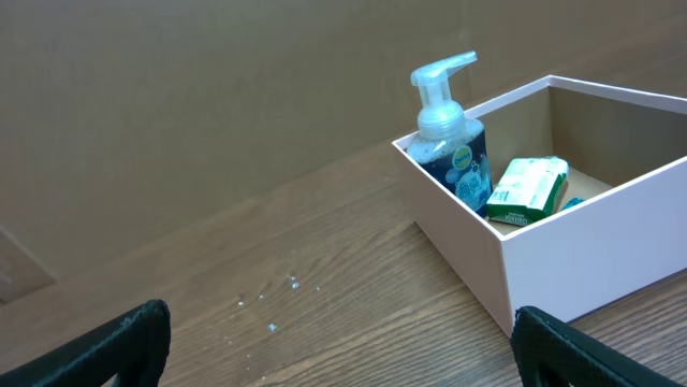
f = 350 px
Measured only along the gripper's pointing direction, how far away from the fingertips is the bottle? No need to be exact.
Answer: Approximately 23 centimeters.
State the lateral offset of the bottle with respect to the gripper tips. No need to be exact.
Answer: Right: 9 centimeters.
